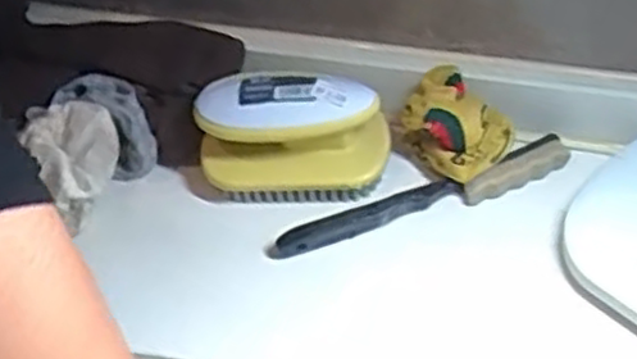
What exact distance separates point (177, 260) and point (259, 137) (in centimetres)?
9.9

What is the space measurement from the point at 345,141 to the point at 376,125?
0.022 metres

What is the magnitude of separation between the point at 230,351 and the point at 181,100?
0.157m

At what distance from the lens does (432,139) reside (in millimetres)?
518

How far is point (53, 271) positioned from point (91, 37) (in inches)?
11.04

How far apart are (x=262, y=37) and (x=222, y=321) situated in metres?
0.180

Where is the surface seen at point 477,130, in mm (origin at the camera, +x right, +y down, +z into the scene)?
(92, -29, 502)

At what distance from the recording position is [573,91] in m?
0.514

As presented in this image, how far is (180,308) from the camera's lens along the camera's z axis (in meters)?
0.551

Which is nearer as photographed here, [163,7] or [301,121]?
[301,121]

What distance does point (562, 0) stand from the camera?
551 mm

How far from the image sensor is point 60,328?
0.306m

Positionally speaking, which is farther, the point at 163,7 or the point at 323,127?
the point at 163,7

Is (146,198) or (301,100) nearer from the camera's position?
(301,100)

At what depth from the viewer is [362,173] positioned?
0.523m

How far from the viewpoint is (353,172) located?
522 millimetres

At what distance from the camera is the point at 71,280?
1.030ft

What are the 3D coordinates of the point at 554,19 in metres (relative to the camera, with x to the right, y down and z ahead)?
(0.156, -0.106, 0.571)

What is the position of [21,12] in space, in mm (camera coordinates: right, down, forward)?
(-197, -111, 603)

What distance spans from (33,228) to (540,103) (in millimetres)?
326

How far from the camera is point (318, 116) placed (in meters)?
0.497
